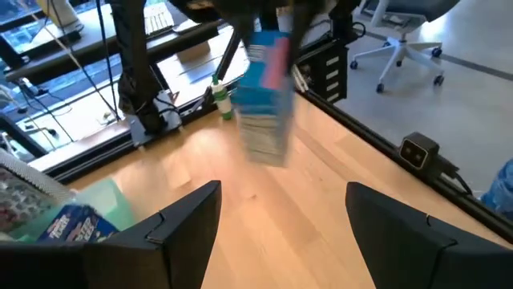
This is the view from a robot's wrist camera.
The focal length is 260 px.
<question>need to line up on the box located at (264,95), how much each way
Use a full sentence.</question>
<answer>Depth aside, aligning with the box located at (264,95) needs a move of 0.006 m to the left and 0.026 m up.</answer>
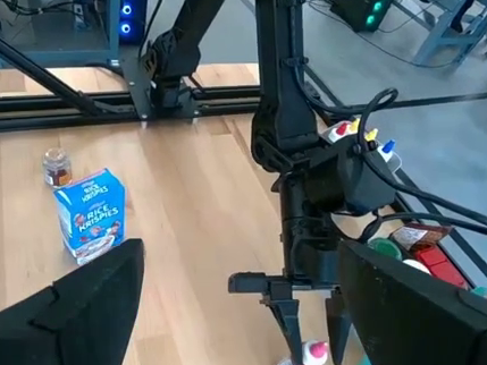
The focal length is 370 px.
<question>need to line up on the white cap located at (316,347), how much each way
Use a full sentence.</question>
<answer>Depth aside, aligning with the white cap located at (316,347) needs a move of 0.102 m to the right and 0.236 m down.</answer>
